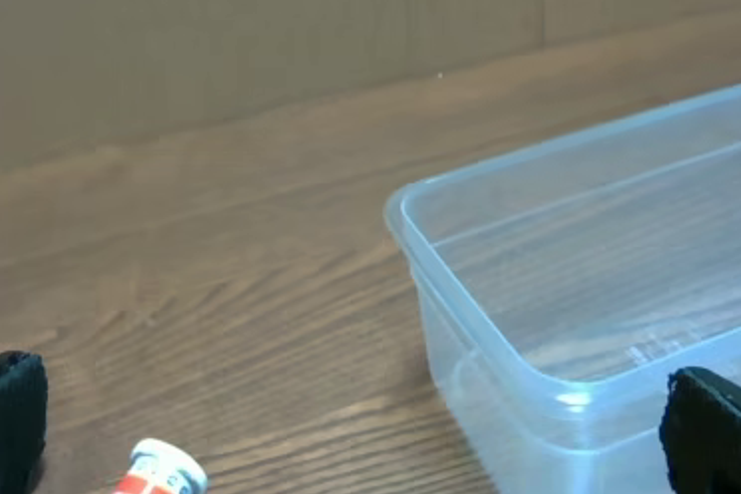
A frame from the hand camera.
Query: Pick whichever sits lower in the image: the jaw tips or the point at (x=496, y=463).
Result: The point at (x=496, y=463).
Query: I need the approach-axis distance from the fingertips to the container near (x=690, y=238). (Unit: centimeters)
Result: About 23.2 cm.
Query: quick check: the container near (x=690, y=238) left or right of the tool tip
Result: Right.
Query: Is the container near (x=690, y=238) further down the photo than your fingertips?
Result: No.
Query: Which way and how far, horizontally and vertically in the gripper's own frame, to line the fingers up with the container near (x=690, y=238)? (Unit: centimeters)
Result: 18.6 cm right, 12.2 cm down.
